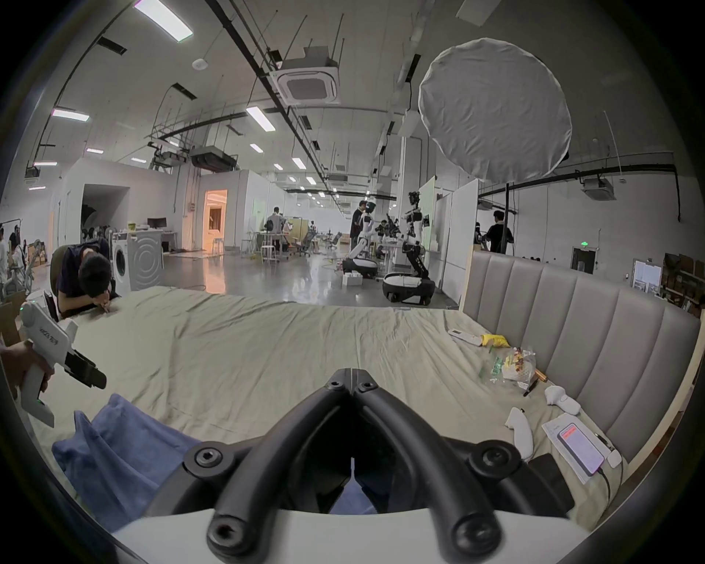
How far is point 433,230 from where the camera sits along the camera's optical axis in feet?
12.546

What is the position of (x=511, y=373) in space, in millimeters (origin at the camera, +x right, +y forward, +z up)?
(467, 458, -269)

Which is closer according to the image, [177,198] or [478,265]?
[478,265]

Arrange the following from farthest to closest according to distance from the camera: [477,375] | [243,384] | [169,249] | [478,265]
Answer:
1. [169,249]
2. [478,265]
3. [477,375]
4. [243,384]

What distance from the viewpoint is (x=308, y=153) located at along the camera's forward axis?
6.176 metres

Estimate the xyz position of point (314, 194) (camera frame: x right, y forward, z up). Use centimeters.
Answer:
(-136.6, 687.6, 312.3)

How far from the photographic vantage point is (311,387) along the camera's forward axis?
449 millimetres

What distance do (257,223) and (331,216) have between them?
8.811ft

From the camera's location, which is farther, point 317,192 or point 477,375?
point 317,192

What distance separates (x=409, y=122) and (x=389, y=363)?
472.2cm

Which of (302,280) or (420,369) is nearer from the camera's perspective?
(420,369)

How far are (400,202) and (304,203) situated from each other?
3.381 m

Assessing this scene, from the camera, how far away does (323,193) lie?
6.886 meters

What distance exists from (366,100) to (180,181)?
6657 mm

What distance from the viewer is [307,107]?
4867 millimetres

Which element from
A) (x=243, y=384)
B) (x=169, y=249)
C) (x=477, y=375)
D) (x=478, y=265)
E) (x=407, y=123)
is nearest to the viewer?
(x=243, y=384)

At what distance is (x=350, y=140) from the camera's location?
251.20 inches

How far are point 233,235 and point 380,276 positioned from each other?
5.304m

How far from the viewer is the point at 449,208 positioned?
3.229m

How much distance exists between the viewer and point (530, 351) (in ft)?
1.699

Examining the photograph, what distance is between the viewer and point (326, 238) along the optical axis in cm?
671.9

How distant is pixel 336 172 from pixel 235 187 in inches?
148.70

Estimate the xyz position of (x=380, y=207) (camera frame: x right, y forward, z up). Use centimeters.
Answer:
(95.1, 689.3, 260.4)
